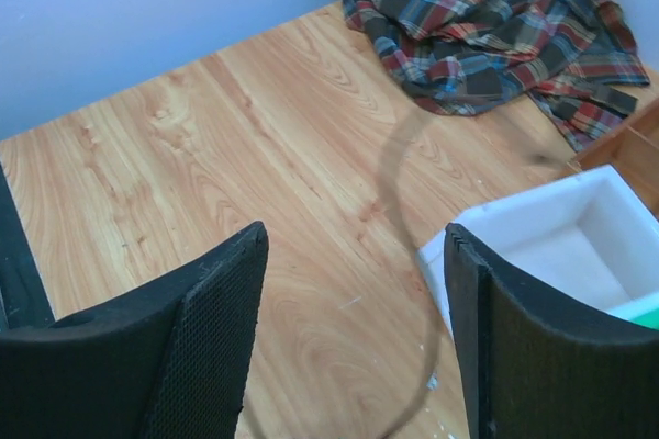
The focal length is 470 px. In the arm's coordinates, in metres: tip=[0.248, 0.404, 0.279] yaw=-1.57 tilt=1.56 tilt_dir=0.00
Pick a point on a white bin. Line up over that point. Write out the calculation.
White bin: pixel (576, 231)
Spot straight below the gripper: (362, 424)
Error right in the picture: about 0.202 m
Error up in the picture: about 0.168 m
Picture right, in the arm's axes = (cos(yaw), sin(yaw)) = (cos(-1.57), sin(-1.57)) = (0.001, -1.000)
Picture up, in the arm's axes = (-sin(yaw), cos(yaw)) = (1.000, 0.001)
Move = error right * picture right + error up * picture up = 0.202 * (0.001, -1.000) + 0.168 * (1.000, 0.001) = (0.168, -0.202) m
Target = tip + move = (0.248, 0.404) + (0.168, -0.202) = (0.416, 0.202) m
Length of the move = sqrt(0.168^2 + (-0.202)^2) = 0.263 m
Already lined up (within 0.02 m)? 0.263 >= 0.02, so no
